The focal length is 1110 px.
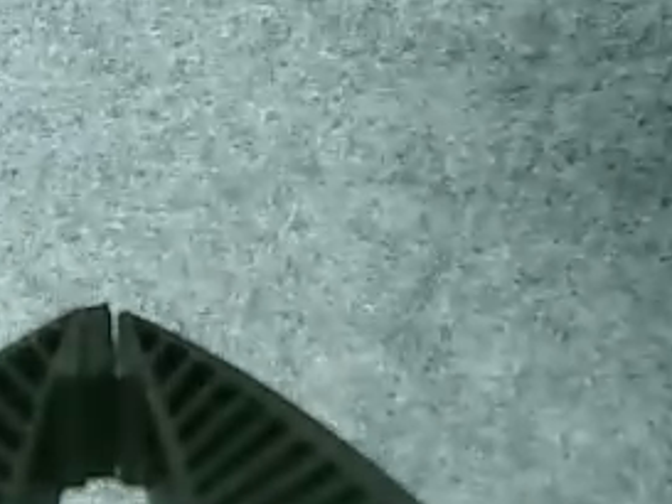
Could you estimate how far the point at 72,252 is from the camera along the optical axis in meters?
0.24

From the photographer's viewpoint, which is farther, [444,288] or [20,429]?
[444,288]

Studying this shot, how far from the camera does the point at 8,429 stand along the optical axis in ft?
0.35

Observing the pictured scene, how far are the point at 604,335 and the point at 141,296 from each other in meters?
0.09

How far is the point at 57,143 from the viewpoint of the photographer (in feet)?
0.78

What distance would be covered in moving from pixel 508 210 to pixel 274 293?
1.97 inches

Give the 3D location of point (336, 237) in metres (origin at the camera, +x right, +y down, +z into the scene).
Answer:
(0.000, -0.003, 0.232)

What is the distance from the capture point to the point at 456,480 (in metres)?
0.23

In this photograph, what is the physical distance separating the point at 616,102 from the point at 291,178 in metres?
0.07

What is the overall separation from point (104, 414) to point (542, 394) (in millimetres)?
128

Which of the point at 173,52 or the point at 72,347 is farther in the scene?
the point at 173,52

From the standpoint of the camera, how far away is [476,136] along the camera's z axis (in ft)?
0.74

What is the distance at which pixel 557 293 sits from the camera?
0.747ft

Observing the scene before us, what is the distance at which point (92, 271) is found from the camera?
23.9 cm

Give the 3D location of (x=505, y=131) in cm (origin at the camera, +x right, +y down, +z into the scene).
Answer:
(3.3, -2.4, 22.6)

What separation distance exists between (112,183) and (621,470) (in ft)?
0.38

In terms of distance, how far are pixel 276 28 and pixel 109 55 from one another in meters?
0.04

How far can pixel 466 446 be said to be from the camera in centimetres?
23.3

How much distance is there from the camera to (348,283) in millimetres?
232

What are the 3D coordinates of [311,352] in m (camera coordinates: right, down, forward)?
(-0.005, 0.021, 0.235)
